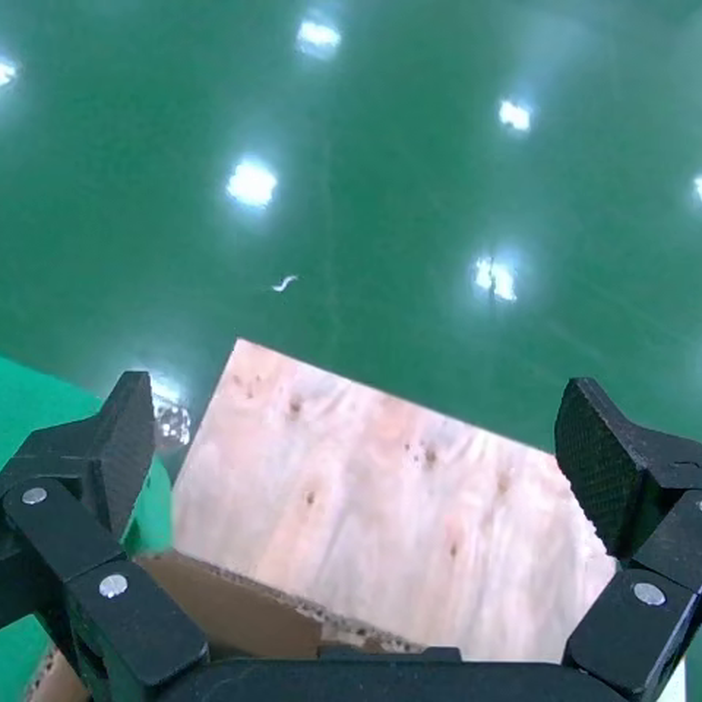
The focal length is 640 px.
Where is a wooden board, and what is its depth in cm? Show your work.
Pixel: (391, 512)
Endpoints: (360, 619), (437, 414)
Size in the image = √((437 − 360)² + (619 − 414)²) = 219 px
Actual size ≈ 20.5 cm
Depth = focal length × actual size ÷ size in the image = 640 × 20.5 ÷ 219 = 59.9 cm
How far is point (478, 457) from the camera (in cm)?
61.9
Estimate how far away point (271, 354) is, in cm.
62.3
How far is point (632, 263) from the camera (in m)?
0.778
